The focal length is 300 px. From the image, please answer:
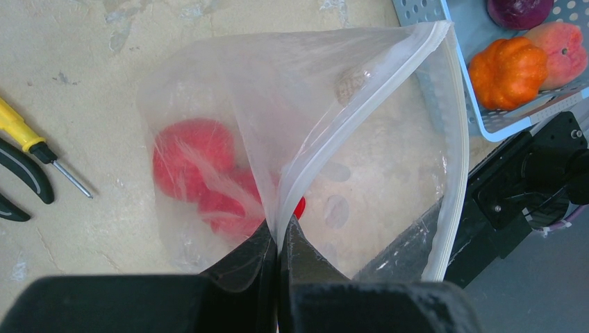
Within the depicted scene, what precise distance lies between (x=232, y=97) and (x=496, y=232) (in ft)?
1.318

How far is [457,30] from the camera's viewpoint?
384 mm

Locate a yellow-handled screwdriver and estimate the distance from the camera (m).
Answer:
(28,142), 0.270 m

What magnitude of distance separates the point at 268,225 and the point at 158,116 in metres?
0.246

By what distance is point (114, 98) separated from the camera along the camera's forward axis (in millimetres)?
298

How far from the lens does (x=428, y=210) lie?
1.315ft

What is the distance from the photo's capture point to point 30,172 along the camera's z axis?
0.905ft

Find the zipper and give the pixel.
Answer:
[462,139]

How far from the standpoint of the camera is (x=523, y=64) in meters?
0.322

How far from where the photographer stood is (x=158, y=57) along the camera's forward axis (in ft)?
1.002

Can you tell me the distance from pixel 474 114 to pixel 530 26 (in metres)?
0.166

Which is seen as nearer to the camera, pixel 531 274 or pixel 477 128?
pixel 477 128

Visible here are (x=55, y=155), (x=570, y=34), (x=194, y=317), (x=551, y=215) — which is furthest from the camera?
(x=551, y=215)

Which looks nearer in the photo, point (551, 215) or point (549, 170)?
point (549, 170)

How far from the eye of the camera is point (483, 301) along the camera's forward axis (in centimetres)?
42.7

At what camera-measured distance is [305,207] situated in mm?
357

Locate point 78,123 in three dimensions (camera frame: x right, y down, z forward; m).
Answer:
(-0.217, -0.043, 0.292)

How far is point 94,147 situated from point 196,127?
102 mm

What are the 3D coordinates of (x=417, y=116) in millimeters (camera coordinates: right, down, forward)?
(152, -66, 383)

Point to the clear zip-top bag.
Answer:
(361, 139)
